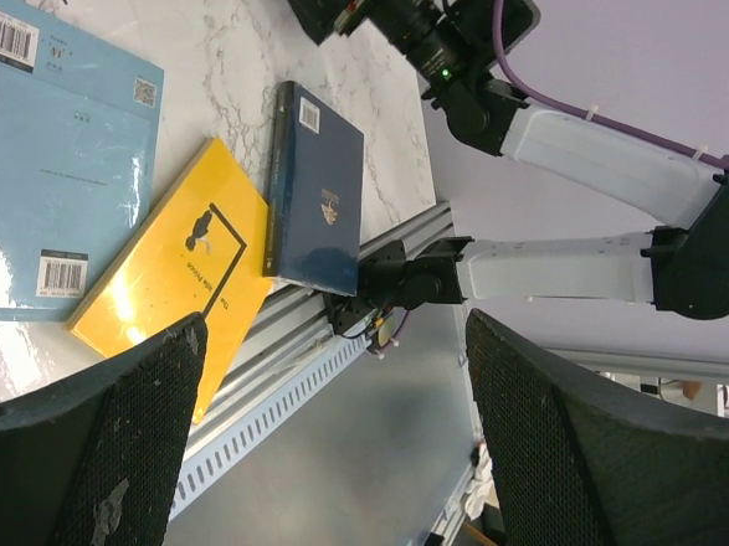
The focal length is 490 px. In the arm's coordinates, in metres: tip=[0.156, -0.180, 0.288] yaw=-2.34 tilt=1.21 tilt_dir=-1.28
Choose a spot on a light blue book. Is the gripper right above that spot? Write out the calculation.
Light blue book: pixel (49, 111)
Going straight down, the gripper lands at: (4, 299)
Error right in the image ≈ 0.021 m
Error up in the image ≈ 0.131 m
Image right, in the arm's axes = (cos(yaw), sin(yaw)) = (cos(-2.34), sin(-2.34)) = (-0.696, -0.718)
Image up, in the arm's axes = (-sin(yaw), cos(yaw)) = (0.718, -0.696)
Move = error right * image right + error up * image up = 0.021 * (-0.696, -0.718) + 0.131 * (0.718, -0.696) = (0.079, -0.106) m
New position = tip + move = (0.156, -0.180) + (0.079, -0.106) = (0.235, -0.286) m
Distance to move = sqrt(0.079^2 + (-0.106)^2) = 0.132 m
Lined up (within 0.02 m)? 0.132 >= 0.02, so no
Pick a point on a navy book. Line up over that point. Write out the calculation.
Navy book: pixel (319, 148)
Going straight down, the gripper lands at: (4, 299)
Error right in the image ≈ 0.308 m
Error up in the image ≈ 0.168 m
Image right, in the arm's axes = (cos(yaw), sin(yaw)) = (cos(-2.34), sin(-2.34)) = (-0.696, -0.718)
Image up, in the arm's axes = (-sin(yaw), cos(yaw)) = (0.718, -0.696)
Move = error right * image right + error up * image up = 0.308 * (-0.696, -0.718) + 0.168 * (0.718, -0.696) = (-0.094, -0.338) m
New position = tip + move = (0.156, -0.180) + (-0.094, -0.338) = (0.062, -0.518) m
Distance to move = sqrt((-0.094)^2 + (-0.338)^2) = 0.351 m
Lined up already (within 0.02 m)? 0.351 >= 0.02, so no
